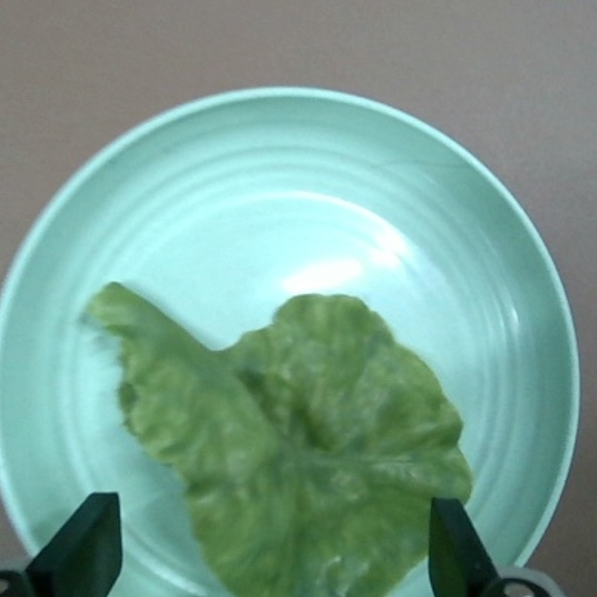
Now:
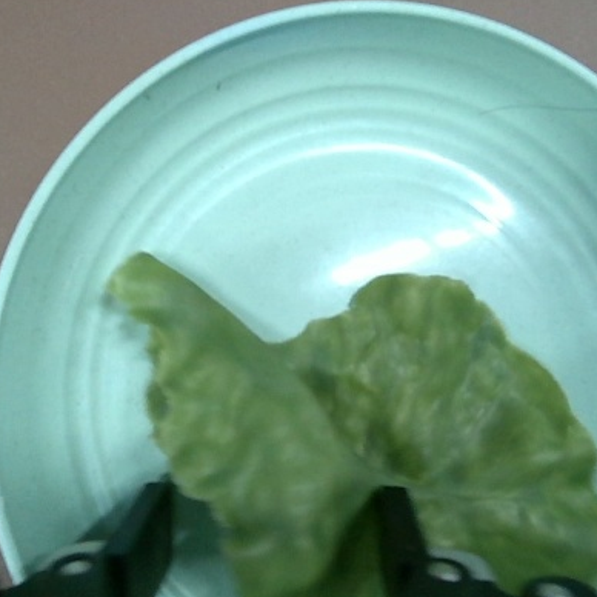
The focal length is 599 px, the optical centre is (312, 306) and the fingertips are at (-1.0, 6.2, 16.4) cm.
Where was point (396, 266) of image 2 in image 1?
[307, 288]
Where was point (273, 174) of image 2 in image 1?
[211, 216]
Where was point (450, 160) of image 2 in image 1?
[350, 203]
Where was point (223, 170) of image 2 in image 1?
[173, 213]
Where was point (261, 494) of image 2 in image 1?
[208, 458]
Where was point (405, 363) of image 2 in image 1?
[316, 363]
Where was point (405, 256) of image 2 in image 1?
[315, 277]
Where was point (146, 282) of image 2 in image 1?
[117, 305]
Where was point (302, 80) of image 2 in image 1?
[233, 144]
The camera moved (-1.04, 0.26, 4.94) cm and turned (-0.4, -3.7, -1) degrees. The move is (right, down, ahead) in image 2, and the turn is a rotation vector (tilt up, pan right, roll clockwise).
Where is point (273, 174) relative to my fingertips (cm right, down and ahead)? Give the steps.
In image 1: (211, 216)
Lens distortion: small
Corrected for the turn = (211, 216) rotated by (0.4, 3.7, 1) degrees = (252, 211)
Disparity in y = 211 - 174 = 37 px
Pixels from centre = 211 - 306 = -95 px
Depth = (focal length × move down - pixels from centre × move ahead) / disparity = (599 × 0.26 - (-95) × 4.94) / 37 = (155.74 - (-469.3)) / 37 = 625.04 / 37 = 16.9 cm
Right of the camera = (x - centre x) × depth / focal length = (273 - 312) × 16.9 / 599 = -1.1 cm
Down from the camera = (y - centre y) × depth / focal length = (174 - 306) × 16.9 / 599 = -3.7 cm
From the fingertips = (right, down, depth) - fingertips = (-1.1, -3.7, 16.9) - (-1.0, 6.2, 16.4) = (-0.1, -9.9, 0.5) cm
Would closing now pinch that exact spot? no
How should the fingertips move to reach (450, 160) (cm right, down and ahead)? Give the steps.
In image 1: (350, 203)
Lens distortion: small
Corrected for the turn = (350, 203) rotated by (0.4, 3.7, 1) degrees = (391, 199)
Disparity in x = 391 - 450 = -59 px
Pixels from centre = 391 - 312 = 79 px
Depth = (focal length × move right - pixels from centre × move ahead) / disparity = (599 × (-1.04) - 79 × 4.94) / (-59) = (-622.96 - 390.26) / (-59) = -1013.22 / (-59) = 17.2 cm
Right of the camera = (x - centre x) × depth / focal length = (450 - 312) × 17.2 / 599 = 4.0 cm
Down from the camera = (y - centre y) × depth / focal length = (160 - 306) × 17.2 / 599 = -4.2 cm
From the fingertips = (right, down, depth) - fingertips = (4.0, -4.2, 17.2) - (-1.0, 6.2, 16.4) = (5.0, -10.4, 0.8) cm
Would closing now pinch that exact spot? no
